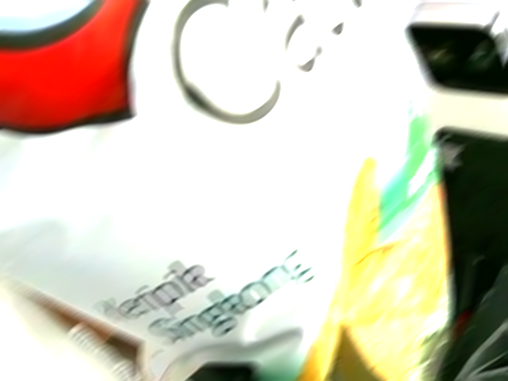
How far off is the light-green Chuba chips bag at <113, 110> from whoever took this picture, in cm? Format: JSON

{"answer_cm": 7.8}

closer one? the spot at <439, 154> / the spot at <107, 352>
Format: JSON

{"answer": "spot at <439, 154>"}

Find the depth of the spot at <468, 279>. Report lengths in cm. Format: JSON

{"answer_cm": 24.6}

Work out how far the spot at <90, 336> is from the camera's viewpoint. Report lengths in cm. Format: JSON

{"answer_cm": 40.1}

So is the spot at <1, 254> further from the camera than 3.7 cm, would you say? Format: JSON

{"answer": true}

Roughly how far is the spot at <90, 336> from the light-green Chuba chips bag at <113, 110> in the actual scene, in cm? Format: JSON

{"answer_cm": 35.1}

